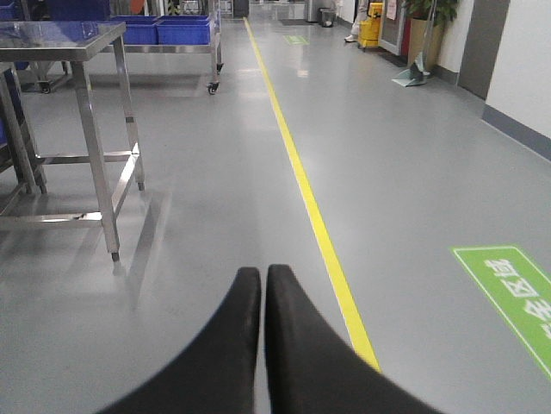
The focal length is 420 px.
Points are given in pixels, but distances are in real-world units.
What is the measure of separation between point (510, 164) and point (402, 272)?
1325 millimetres

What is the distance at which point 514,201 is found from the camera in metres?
2.071

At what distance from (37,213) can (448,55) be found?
373.4 centimetres

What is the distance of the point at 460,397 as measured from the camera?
1.096m

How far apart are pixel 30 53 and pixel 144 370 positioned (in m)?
0.957

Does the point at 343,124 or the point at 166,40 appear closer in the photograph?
the point at 343,124

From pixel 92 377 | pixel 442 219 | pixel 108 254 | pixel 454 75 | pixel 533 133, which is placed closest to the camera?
pixel 92 377

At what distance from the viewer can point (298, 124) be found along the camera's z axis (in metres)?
3.009

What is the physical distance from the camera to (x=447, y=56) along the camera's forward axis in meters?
4.071

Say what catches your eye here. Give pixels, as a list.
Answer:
- steel table (59, 48)

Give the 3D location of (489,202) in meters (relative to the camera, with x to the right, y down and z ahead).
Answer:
(1.073, 0.070, 2.058)

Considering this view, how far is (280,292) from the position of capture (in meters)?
0.101

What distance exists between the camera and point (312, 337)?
0.081 metres

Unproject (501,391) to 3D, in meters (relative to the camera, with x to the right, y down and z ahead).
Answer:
(0.631, 0.545, 1.147)

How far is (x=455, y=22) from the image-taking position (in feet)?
12.868

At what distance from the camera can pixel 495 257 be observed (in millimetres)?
1671

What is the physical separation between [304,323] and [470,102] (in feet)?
12.750

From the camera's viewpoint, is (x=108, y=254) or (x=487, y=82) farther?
(x=487, y=82)
